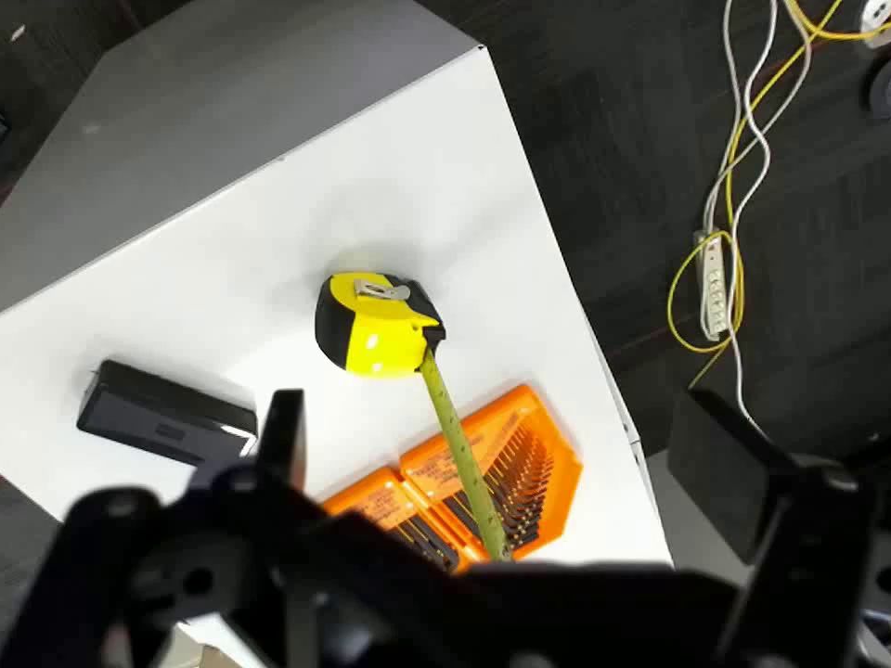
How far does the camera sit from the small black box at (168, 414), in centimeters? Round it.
~49 cm
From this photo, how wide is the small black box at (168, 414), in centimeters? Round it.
~5 cm
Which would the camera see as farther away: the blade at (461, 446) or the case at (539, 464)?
the case
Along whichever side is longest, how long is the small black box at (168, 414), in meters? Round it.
~0.12 m
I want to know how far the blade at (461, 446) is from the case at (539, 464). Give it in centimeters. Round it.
~27 cm
